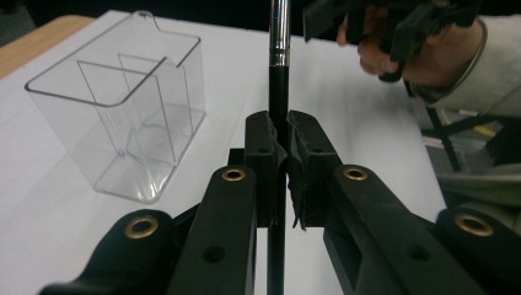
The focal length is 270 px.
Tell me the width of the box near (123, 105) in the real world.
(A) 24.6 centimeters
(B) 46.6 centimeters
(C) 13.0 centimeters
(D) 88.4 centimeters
C
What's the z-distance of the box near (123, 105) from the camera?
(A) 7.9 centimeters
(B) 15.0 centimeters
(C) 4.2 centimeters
B
